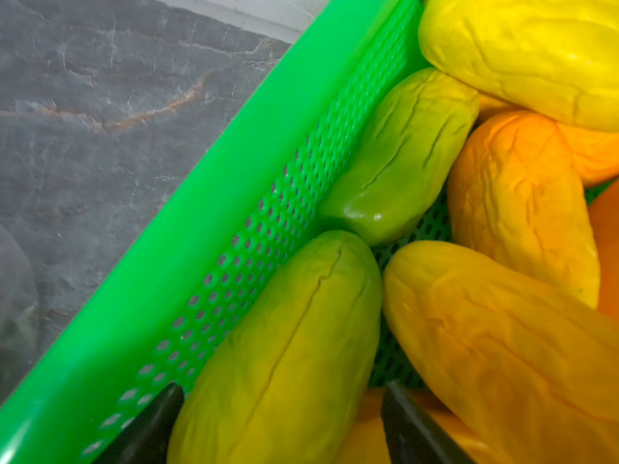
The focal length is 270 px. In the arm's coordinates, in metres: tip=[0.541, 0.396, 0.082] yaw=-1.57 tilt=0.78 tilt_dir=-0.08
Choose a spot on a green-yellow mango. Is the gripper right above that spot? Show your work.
Green-yellow mango: pixel (284, 334)
Going straight down, the gripper lands at: (290, 395)
Offset right in the picture ≈ -0.004 m
Offset up in the picture ≈ 0.019 m
Picture right, in the arm's axes = (cos(yaw), sin(yaw)) = (cos(-1.57), sin(-1.57)) = (0.001, -1.000)
Picture up, in the arm's axes = (-sin(yaw), cos(yaw)) = (1.000, 0.001)
Move = offset right · picture right + offset up · picture up = -0.004 · (0.001, -1.000) + 0.019 · (1.000, 0.001) = (0.019, 0.004) m
New position = tip + move = (0.541, 0.396) + (0.019, 0.004) = (0.560, 0.400) m
Distance to move = √(0.019² + 0.004²) = 0.019 m
Lined up (within 0.02 m)? 0.019 < 0.02, so yes
